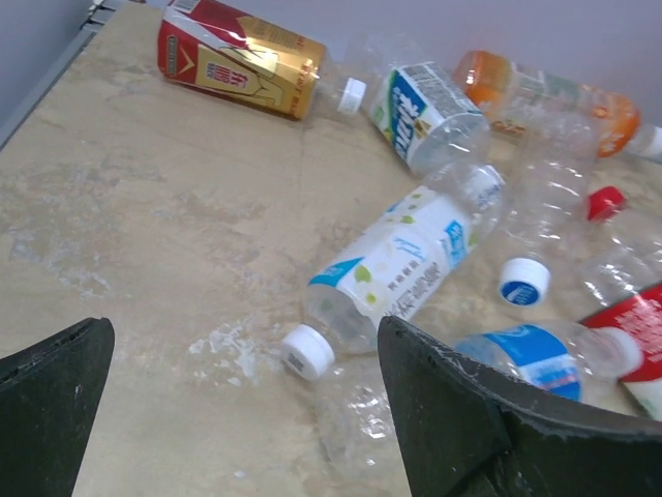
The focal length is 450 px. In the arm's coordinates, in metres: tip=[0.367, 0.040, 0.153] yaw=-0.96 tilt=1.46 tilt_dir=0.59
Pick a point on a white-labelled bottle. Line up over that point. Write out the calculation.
White-labelled bottle: at (377, 284)
Going straight down, the gripper lands at: (209, 429)
Offset right in the image ≈ 0.087 m
Offset up in the image ≈ 0.071 m
Image right, in the arm's axes = (cos(yaw), sin(yaw)) = (cos(-0.96), sin(-0.96)) = (0.574, -0.819)
Image up, in the arm's axes = (-sin(yaw), cos(yaw)) = (0.819, 0.574)
Move = offset right · image right + offset up · image up = 0.087 · (0.574, -0.819) + 0.071 · (0.819, 0.574) = (0.108, -0.030) m
Target = tip + move = (0.367, 0.040) + (0.108, -0.030) = (0.475, 0.010) m
Length of the move = √(0.108² + (-0.030)²) = 0.112 m
Lined up before the move (within 0.02 m)? 0.112 ≥ 0.02, so no
